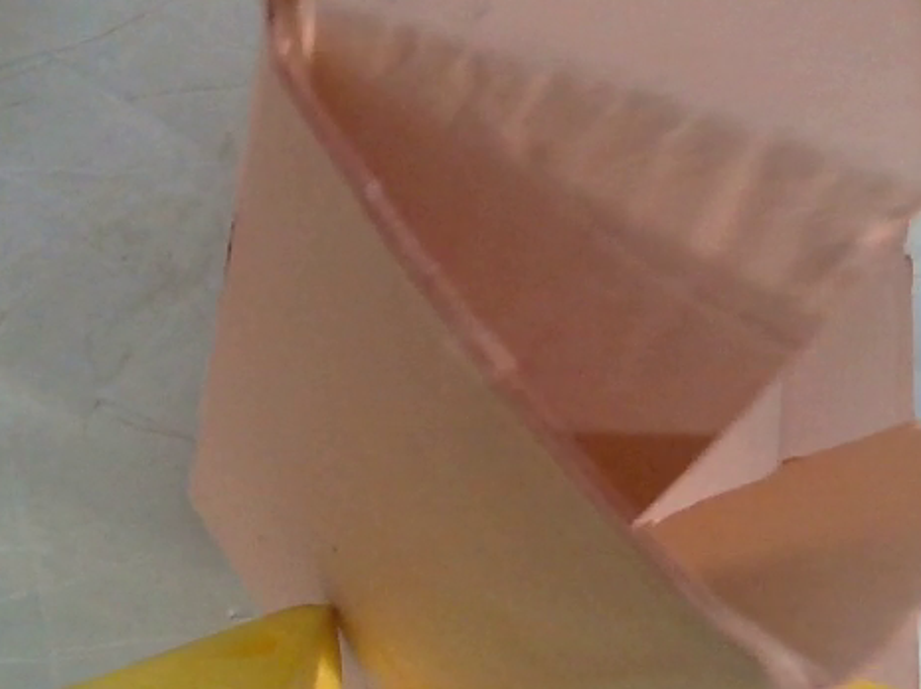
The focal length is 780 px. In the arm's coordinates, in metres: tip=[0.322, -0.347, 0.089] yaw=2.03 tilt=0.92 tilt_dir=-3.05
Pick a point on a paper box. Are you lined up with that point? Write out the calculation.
Paper box: pixel (489, 532)
Going straight down, the gripper lands at: (314, 658)
Gap right in the image ≈ -0.015 m (measured in the arm's xy plane; from this camera angle, the point appears right of the landing spot)
Gap up in the image ≈ 0.008 m
Image right, in the arm's axes = (cos(yaw), sin(yaw)) = (cos(2.03), sin(2.03)) = (-0.443, 0.896)
Image up, in the arm's axes = (-sin(yaw), cos(yaw)) = (-0.896, -0.443)
Move = gap right × image right + gap up × image up = -0.015 × (-0.443, 0.896) + 0.008 × (-0.896, -0.443) = (-0.001, -0.017) m
New position = tip + move = (0.322, -0.347) + (-0.001, -0.017) = (0.321, -0.364) m
Distance to move = √((-0.001)² + (-0.017)²) = 0.017 m
Lined up (within 0.02 m)? 0.017 < 0.02, so yes
